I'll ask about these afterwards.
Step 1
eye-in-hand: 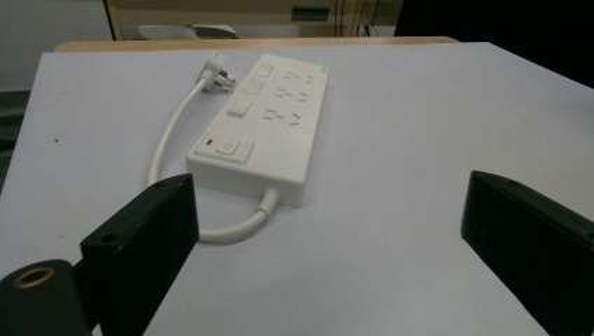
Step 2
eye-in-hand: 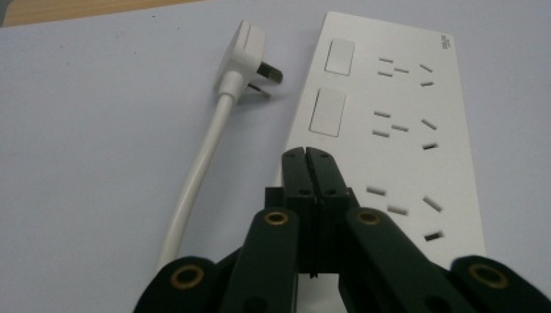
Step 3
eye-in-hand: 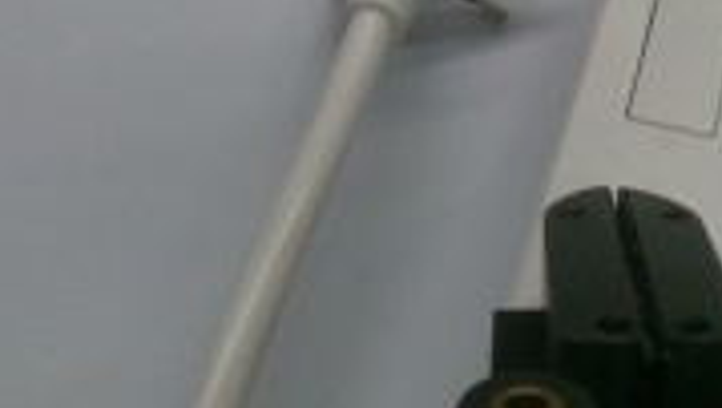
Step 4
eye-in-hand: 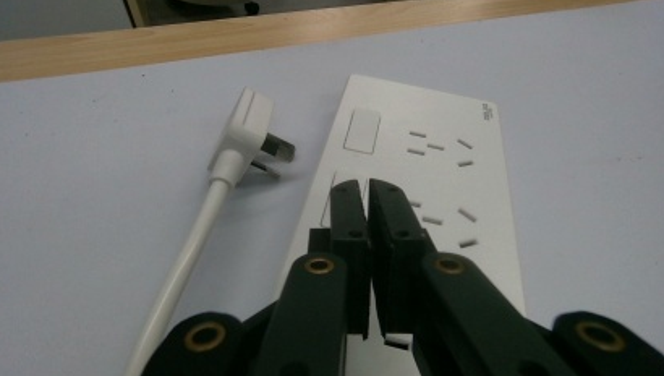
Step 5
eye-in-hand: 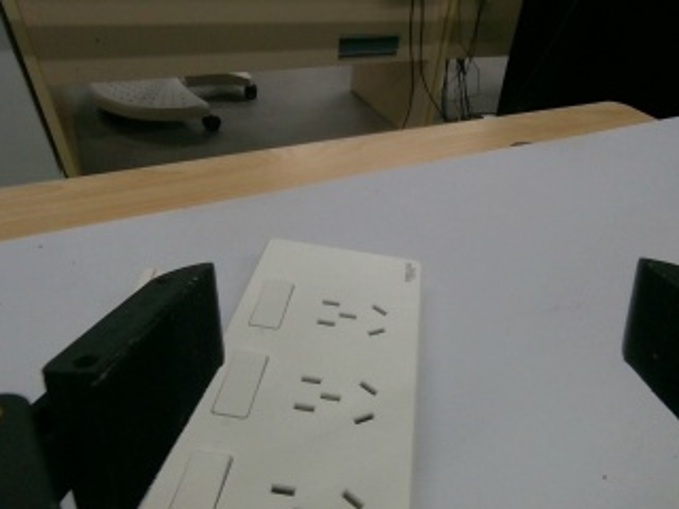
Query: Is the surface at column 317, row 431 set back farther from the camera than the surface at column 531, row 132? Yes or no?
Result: no
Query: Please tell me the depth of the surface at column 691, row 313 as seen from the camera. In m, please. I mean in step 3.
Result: The surface at column 691, row 313 sits about 0.076 metres away.
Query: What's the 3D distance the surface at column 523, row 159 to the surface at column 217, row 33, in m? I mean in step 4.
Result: They're about 0.264 metres apart.
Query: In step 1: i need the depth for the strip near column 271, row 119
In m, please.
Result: Looks like 0.265 metres.
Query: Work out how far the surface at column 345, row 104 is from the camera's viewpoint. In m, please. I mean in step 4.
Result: That's 0.186 metres.
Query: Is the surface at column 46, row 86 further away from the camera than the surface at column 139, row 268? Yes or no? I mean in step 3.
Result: yes
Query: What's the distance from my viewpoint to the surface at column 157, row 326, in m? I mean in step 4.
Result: Maybe 0.110 metres.
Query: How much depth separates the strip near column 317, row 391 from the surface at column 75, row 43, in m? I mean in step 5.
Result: The surface at column 75, row 43 is farther by 0.969 metres.
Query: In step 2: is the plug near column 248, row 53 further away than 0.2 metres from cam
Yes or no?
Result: no
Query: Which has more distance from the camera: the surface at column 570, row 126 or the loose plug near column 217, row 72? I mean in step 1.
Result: The surface at column 570, row 126, by depth.
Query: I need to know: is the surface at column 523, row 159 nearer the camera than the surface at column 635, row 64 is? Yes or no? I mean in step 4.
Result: yes
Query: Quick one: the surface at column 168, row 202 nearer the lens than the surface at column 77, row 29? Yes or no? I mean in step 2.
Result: yes
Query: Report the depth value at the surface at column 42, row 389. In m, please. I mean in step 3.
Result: Approximately 0.145 metres.
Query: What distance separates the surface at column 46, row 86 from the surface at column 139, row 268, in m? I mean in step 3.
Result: About 0.048 metres apart.
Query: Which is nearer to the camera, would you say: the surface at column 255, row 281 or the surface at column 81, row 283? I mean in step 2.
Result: Closer: the surface at column 255, row 281
